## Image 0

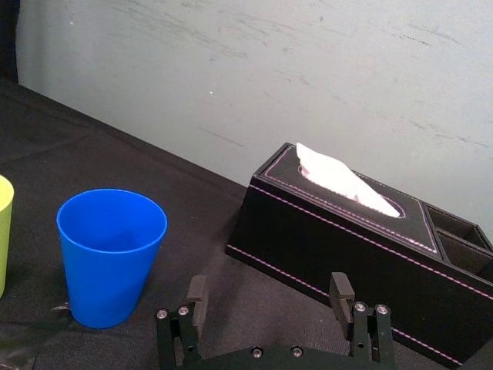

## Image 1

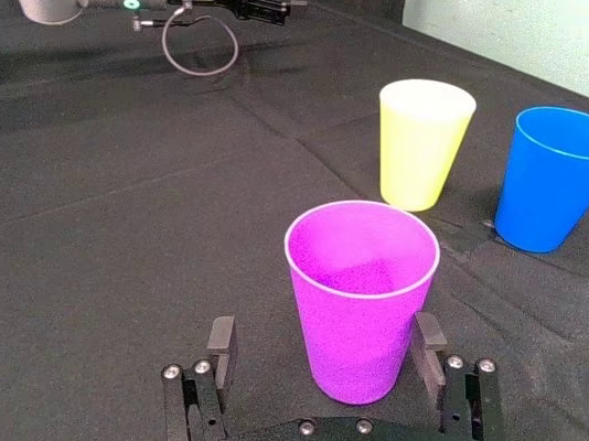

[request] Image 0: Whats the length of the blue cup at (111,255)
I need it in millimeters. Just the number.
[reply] 95
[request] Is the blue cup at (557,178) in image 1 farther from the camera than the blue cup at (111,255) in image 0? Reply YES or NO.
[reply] YES
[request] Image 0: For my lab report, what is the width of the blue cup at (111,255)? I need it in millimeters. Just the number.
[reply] 56
